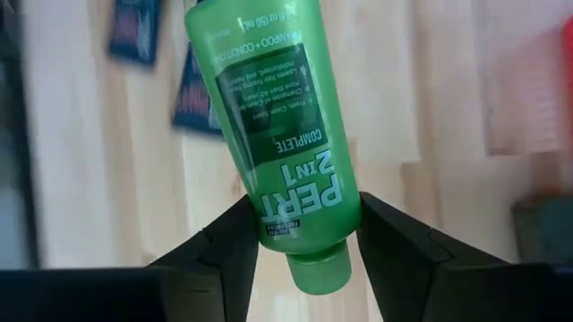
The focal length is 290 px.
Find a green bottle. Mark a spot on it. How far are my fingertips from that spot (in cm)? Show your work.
Where the fingertips would meet: at (313, 209), depth ≈ 10.9 cm
Green bottle: at (257, 38), depth ≈ 7.6 cm
Ahead = object depth − fingertip depth = 7.6 − 10.9 = -3.3 cm
Right of the fingertips ≈ -1.8 cm
Down from the fingertips ≈ -5.0 cm
Distance = √(ahead² + right² + down²) = √((-3.3)² + (-1.8)² + (-5.0)²) = 6.3 cm
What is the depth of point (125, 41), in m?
0.230
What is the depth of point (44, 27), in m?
0.253
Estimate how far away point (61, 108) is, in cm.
25.2
